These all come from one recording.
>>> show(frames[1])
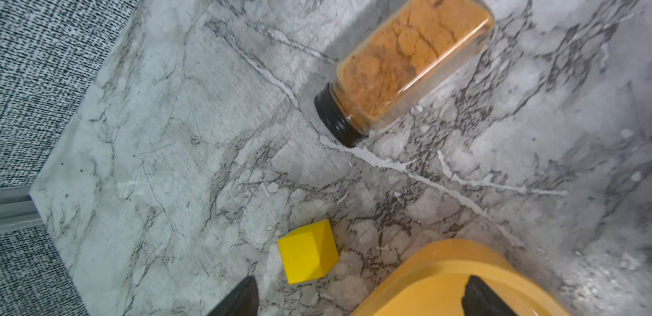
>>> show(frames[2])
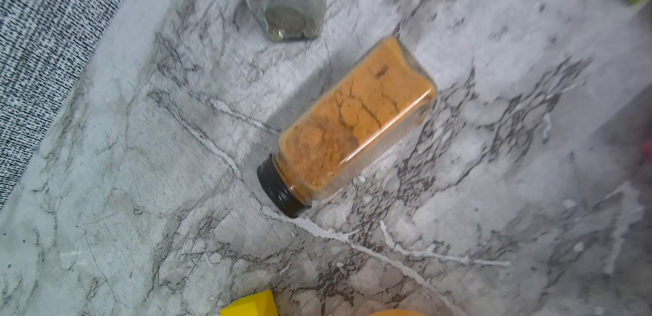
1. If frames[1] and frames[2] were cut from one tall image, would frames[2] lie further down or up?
up
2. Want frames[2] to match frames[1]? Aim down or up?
down
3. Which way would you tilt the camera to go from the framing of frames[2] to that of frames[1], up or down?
down
